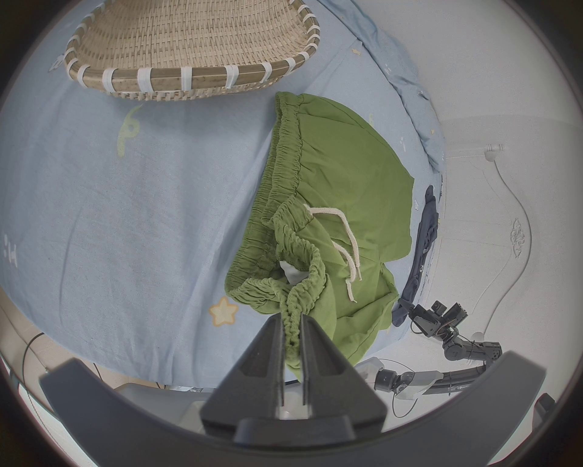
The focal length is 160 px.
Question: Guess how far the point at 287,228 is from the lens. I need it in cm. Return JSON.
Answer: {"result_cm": 13.8}

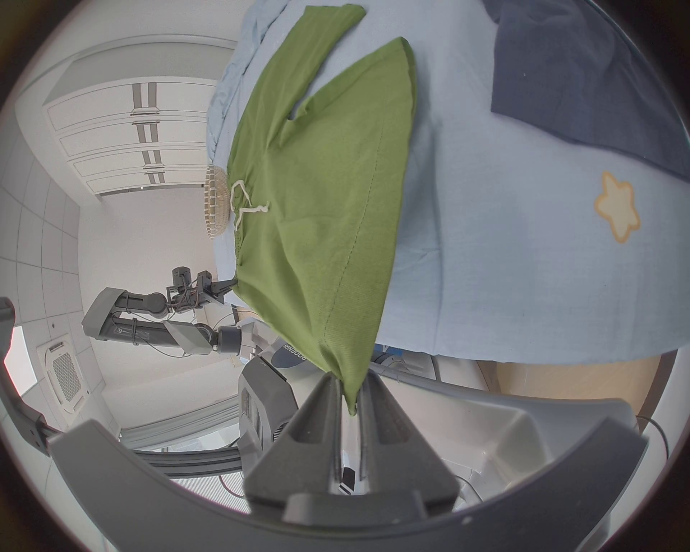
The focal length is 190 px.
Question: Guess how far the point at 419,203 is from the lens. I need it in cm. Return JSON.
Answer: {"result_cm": 12.9}

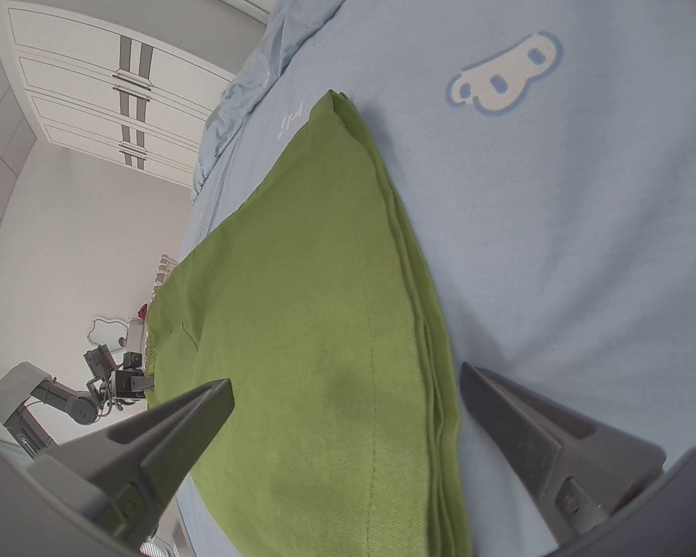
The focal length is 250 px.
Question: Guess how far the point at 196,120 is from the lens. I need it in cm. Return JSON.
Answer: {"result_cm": 120.0}

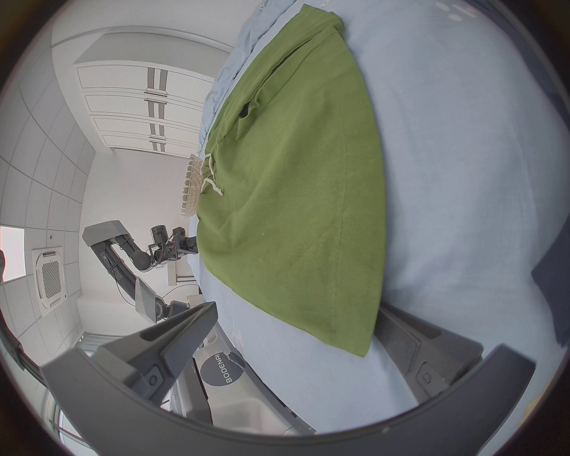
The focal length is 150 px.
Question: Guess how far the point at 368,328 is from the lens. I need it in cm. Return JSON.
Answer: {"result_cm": 6.4}

